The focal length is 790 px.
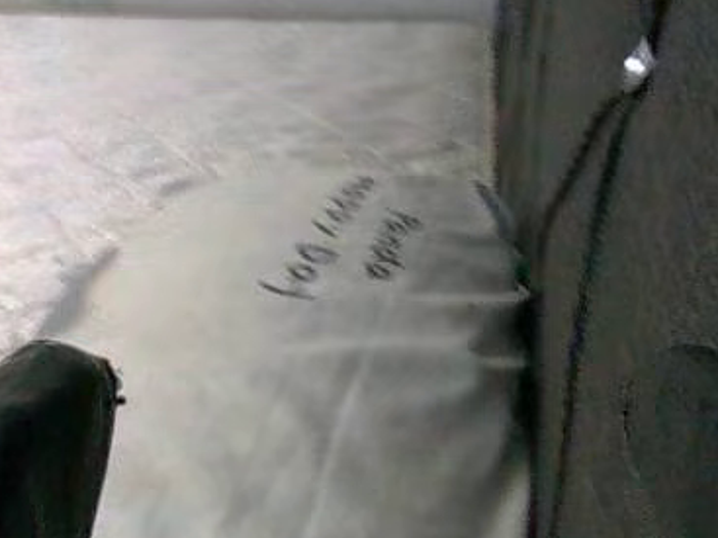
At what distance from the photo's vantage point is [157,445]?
1.146 feet

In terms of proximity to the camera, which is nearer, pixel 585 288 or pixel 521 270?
pixel 585 288

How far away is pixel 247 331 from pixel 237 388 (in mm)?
43

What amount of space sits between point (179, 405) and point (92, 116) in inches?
31.03

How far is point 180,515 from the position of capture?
0.32 metres

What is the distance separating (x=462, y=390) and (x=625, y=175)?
0.19 m

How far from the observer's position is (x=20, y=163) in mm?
948

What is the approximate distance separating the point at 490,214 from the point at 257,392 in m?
0.26

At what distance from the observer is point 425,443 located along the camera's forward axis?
37.5 centimetres

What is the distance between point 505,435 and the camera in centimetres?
41.5

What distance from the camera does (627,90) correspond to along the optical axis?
0.845 ft

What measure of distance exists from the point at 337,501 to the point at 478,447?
0.09m

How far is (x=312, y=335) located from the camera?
1.345 feet

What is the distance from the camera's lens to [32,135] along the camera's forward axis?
1.01 metres

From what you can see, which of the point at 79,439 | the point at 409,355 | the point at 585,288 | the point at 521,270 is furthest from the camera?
the point at 521,270

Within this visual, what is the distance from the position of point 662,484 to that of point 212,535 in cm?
24.5

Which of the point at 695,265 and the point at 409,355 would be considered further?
the point at 409,355

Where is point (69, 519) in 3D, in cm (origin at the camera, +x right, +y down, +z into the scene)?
(-3.1, 2.7, 8.2)

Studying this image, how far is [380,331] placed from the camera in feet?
1.38

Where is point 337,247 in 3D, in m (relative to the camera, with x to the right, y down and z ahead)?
(-0.013, -0.012, 0.483)

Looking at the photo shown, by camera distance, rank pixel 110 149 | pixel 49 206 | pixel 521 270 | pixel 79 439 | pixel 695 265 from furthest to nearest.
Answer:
pixel 110 149, pixel 49 206, pixel 521 270, pixel 695 265, pixel 79 439

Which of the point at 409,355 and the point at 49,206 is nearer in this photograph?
the point at 409,355

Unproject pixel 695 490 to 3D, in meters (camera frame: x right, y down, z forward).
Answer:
(0.038, 0.025, 0.090)
